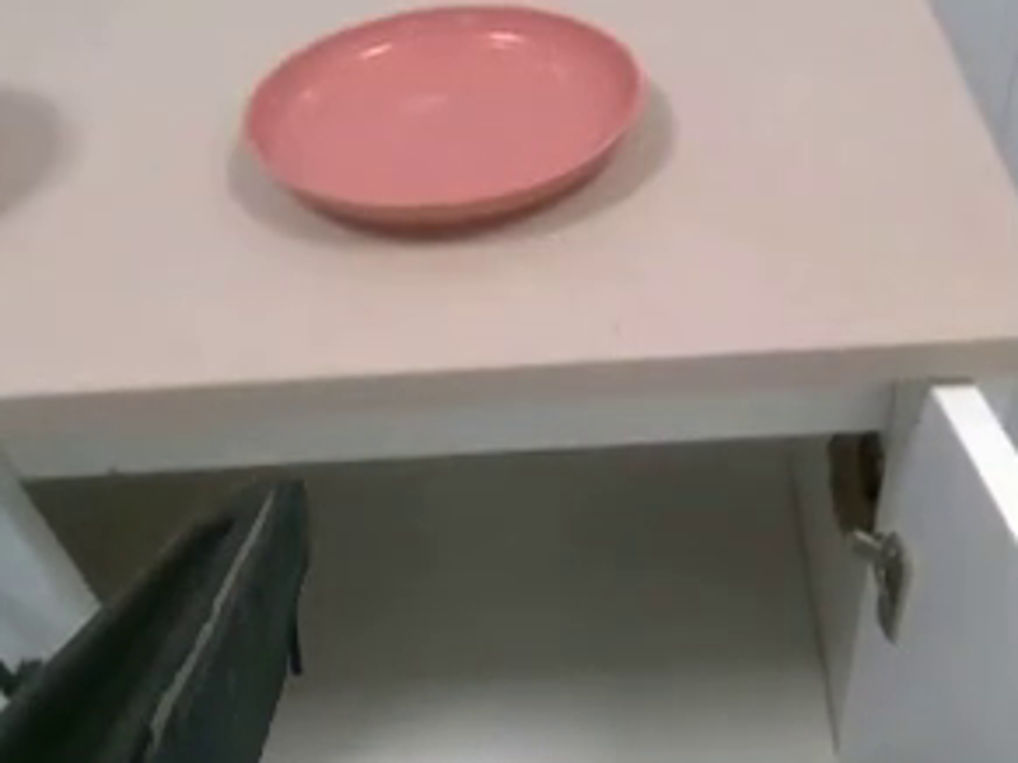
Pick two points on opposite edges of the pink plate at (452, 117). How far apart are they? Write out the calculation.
Physical size ~ 17.0 cm
Edges: (246, 117), (634, 117)
Apparent size = 634 - 246 = 388 px
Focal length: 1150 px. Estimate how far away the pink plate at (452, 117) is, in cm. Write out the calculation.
Distance = focal length * physical size / apparent size = 1150 * 17.0 / 388 = 50.4 cm
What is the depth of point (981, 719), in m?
0.45
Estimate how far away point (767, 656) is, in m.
0.79
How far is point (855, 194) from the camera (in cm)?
50.0
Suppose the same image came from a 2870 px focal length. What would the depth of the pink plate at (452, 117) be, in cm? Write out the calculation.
Distance = focal length * physical size / apparent size = 2870 * 17.0 / 388 = 125.7 cm
